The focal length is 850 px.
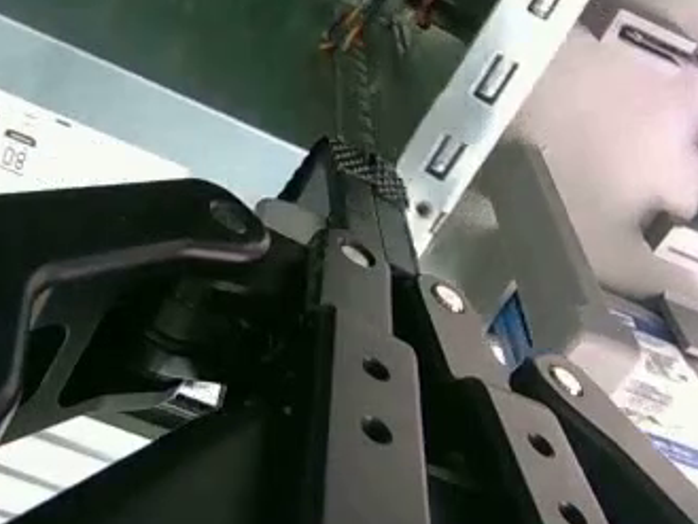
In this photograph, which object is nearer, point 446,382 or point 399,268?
point 446,382

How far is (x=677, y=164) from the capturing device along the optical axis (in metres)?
0.388

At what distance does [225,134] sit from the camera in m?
0.212

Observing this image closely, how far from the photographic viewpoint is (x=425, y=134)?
0.199 m

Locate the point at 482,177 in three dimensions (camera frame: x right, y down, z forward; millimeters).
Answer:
(61, -39, 391)

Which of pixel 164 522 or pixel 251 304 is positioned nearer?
pixel 164 522

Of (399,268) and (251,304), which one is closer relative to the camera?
(251,304)

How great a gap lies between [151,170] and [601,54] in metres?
0.221

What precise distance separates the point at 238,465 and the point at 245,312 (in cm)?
3.2

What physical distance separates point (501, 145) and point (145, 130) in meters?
0.210

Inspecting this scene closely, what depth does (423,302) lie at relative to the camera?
0.406 feet

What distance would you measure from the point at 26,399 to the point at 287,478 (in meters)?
0.031

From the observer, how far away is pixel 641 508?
104 millimetres

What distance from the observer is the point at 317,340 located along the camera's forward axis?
0.312ft

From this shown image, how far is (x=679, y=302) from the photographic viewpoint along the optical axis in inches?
16.92

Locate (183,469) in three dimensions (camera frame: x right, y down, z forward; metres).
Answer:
(-0.015, 0.019, 0.078)

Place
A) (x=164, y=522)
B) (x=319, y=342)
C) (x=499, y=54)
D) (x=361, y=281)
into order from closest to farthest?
(x=164, y=522), (x=319, y=342), (x=361, y=281), (x=499, y=54)

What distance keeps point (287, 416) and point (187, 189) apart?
3.7 cm

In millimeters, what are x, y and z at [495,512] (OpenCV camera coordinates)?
(15, 26, 89)

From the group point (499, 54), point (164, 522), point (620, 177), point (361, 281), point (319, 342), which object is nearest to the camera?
point (164, 522)

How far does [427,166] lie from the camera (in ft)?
0.667

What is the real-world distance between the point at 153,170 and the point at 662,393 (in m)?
0.247

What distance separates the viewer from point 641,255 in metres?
0.415
